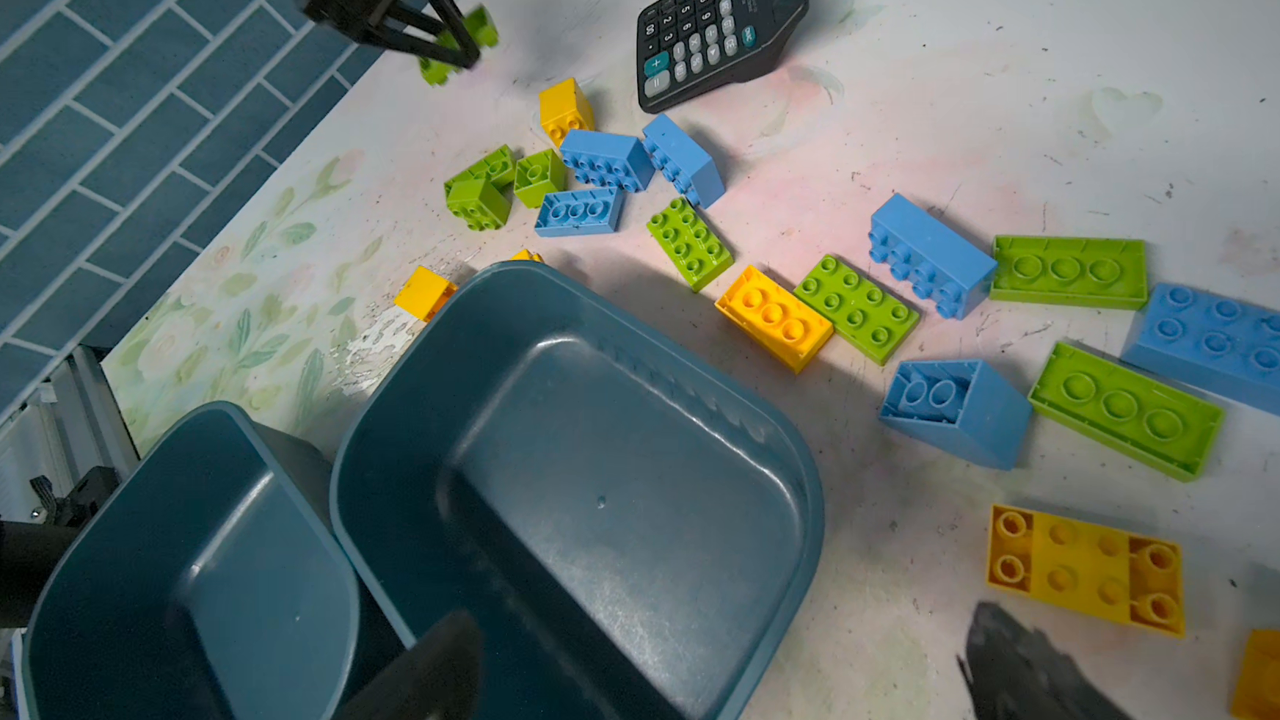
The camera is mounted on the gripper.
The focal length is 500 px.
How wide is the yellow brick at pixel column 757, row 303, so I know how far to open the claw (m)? 0.033 m
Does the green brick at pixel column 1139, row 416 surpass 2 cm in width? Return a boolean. True
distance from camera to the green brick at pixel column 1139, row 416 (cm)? 21.7 cm
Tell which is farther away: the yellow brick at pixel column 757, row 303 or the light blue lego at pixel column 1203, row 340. The yellow brick
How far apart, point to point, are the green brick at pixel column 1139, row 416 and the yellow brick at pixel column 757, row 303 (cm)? 18.4 cm
